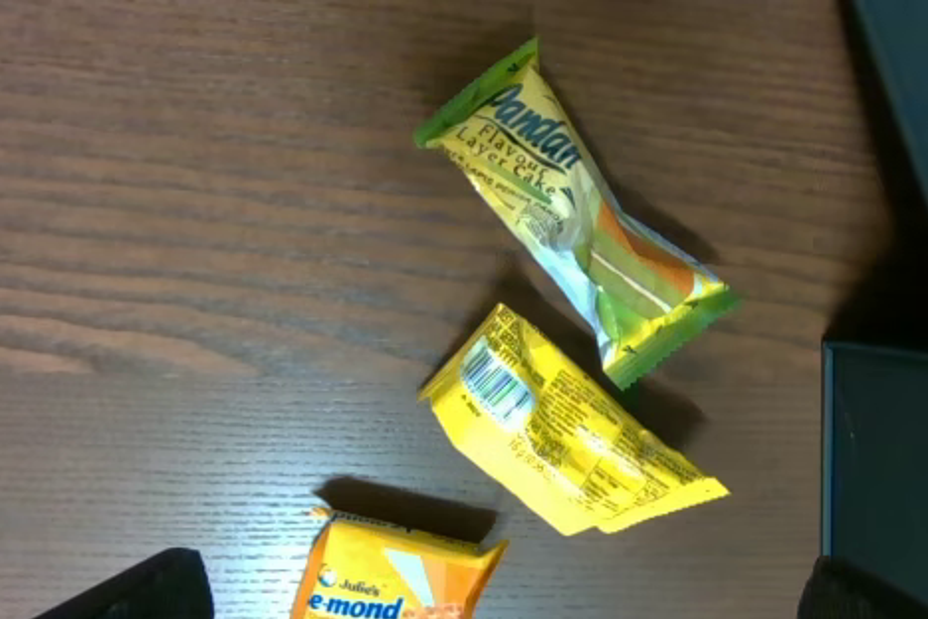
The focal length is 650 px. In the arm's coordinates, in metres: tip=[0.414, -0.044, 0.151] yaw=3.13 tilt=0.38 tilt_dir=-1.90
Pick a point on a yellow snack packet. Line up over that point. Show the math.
Yellow snack packet: pixel (528, 415)
Going straight down, the gripper lands at: (450, 414)
Error right in the picture ≈ 0.027 m
Error up in the picture ≈ 0.001 m
Picture right, in the arm's axes = (cos(yaw), sin(yaw)) = (cos(3.13), sin(3.13)) = (-1.000, 0.012)
Picture up, in the arm's axes = (-sin(yaw), cos(yaw)) = (-0.012, -1.000)
Move = error right * picture right + error up * picture up = 0.027 * (-1.000, 0.012) + 0.001 * (-0.012, -1.000) = (-0.027, -0.001) m
Goal = tip + move = (0.414, -0.044) + (-0.027, -0.001) = (0.387, -0.045) m
Distance to move = sqrt((-0.027)^2 + (-0.001)^2) = 0.027 m
Lined up before the move (within 0.02 m)? 0.027 >= 0.02, so no
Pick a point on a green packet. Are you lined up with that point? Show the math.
Green packet: pixel (643, 290)
Going straight down, the gripper lands at: (450, 414)
Error right in the picture ≈ 0.065 m
Error up in the picture ≈ 0.045 m
Picture right, in the arm's axes = (cos(yaw), sin(yaw)) = (cos(3.13), sin(3.13)) = (-1.000, 0.012)
Picture up, in the arm's axes = (-sin(yaw), cos(yaw)) = (-0.012, -1.000)
Move = error right * picture right + error up * picture up = 0.065 * (-1.000, 0.012) + 0.045 * (-0.012, -1.000) = (-0.066, -0.044) m
Goal = tip + move = (0.414, -0.044) + (-0.066, -0.044) = (0.348, -0.088) m
Distance to move = sqrt((-0.066)^2 + (-0.044)^2) = 0.079 m
Lined up (within 0.02 m)? 0.079 >= 0.02, so no
